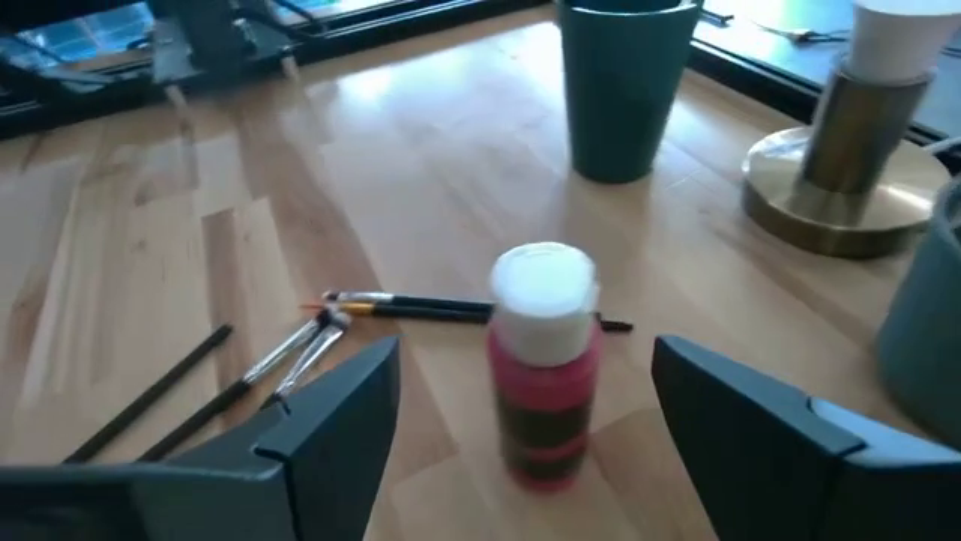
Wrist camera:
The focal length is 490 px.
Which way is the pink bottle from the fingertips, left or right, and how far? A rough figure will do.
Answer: 3 millimeters right.
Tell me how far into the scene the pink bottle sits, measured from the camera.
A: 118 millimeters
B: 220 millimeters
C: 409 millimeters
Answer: A
